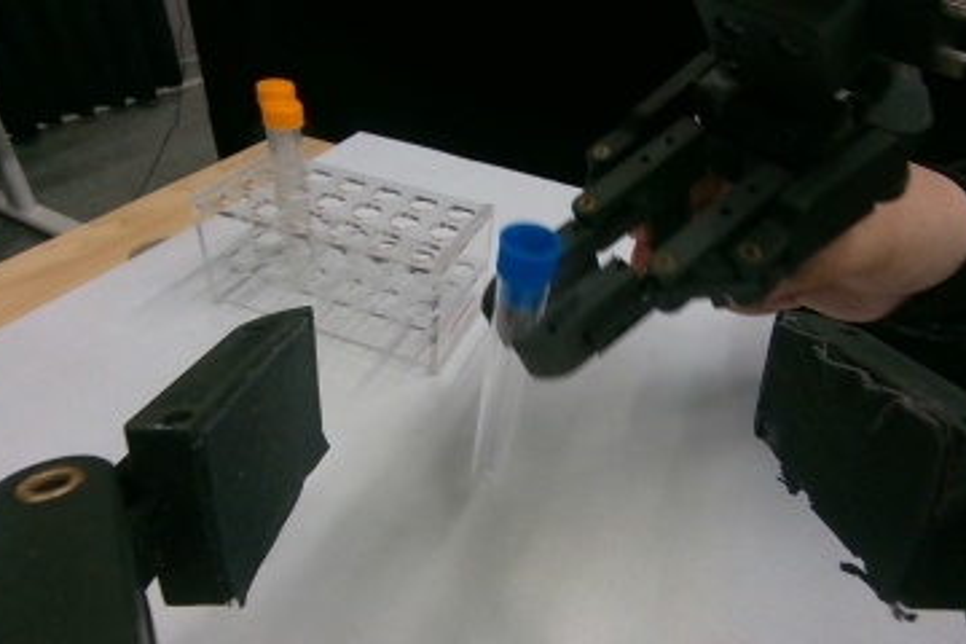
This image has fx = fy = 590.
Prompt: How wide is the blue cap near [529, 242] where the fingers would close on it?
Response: Roughly 0.016 m

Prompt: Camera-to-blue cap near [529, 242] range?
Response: Roughly 0.156 m

